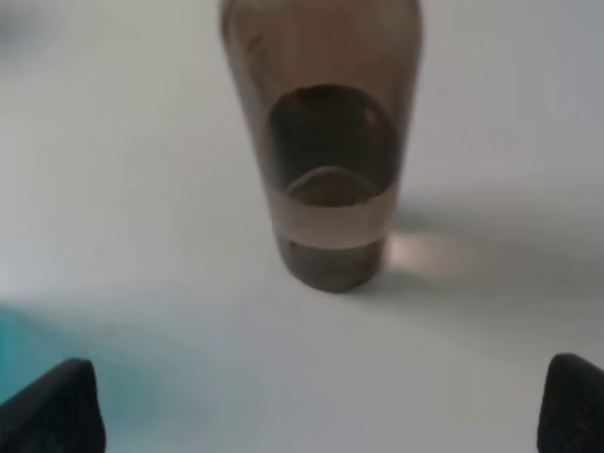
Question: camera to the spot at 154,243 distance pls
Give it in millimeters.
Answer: roughly 329 millimeters

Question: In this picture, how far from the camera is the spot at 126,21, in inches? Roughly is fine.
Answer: roughly 16 inches

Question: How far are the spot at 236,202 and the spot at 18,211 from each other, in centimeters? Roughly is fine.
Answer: roughly 13 centimeters

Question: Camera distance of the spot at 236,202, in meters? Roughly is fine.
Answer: roughly 0.34 meters

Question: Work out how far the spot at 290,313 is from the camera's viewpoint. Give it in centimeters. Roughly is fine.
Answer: roughly 31 centimeters

